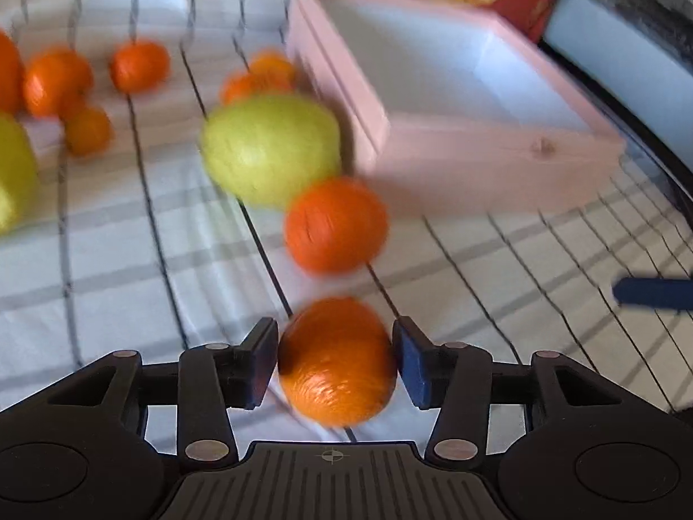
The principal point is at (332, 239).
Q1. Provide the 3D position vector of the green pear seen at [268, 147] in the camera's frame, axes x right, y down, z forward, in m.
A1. (-0.027, -0.034, 0.180)

